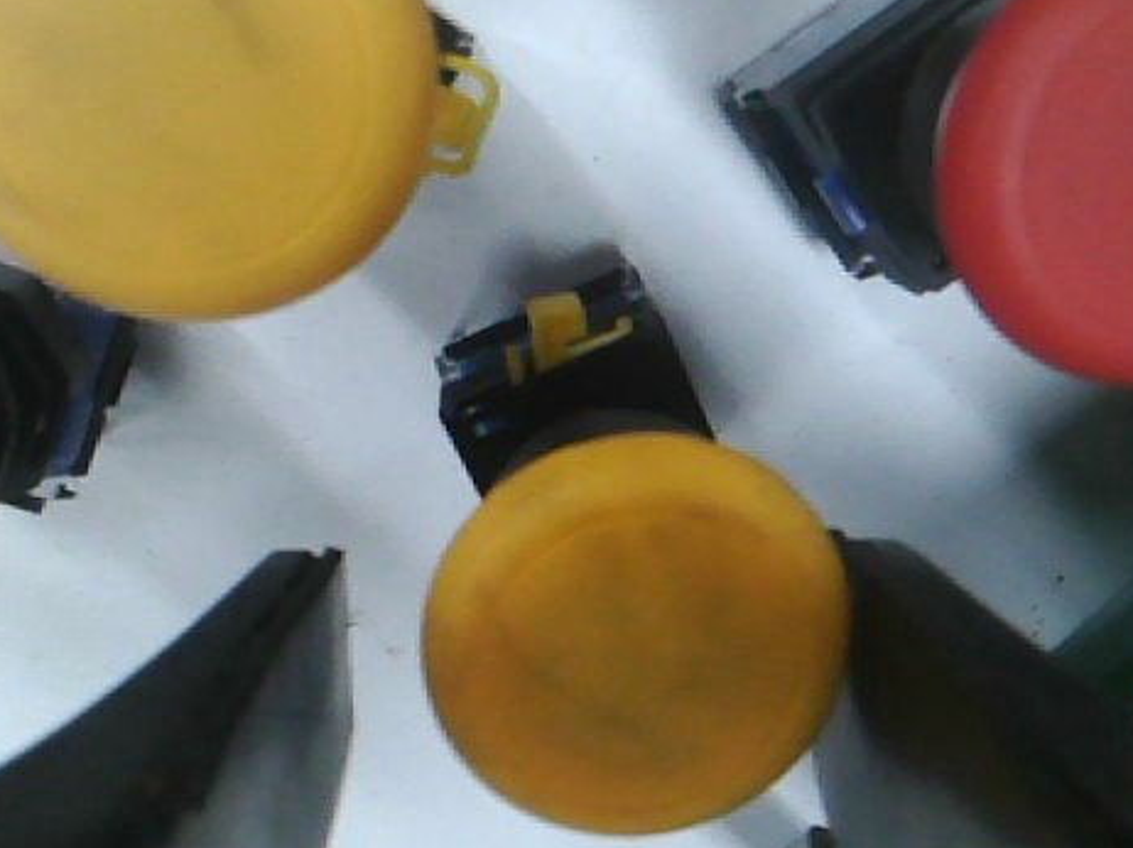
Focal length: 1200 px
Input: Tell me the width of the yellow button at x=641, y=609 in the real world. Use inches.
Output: I'd estimate 1.5 inches.
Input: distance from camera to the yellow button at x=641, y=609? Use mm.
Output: The depth is 104 millimeters.
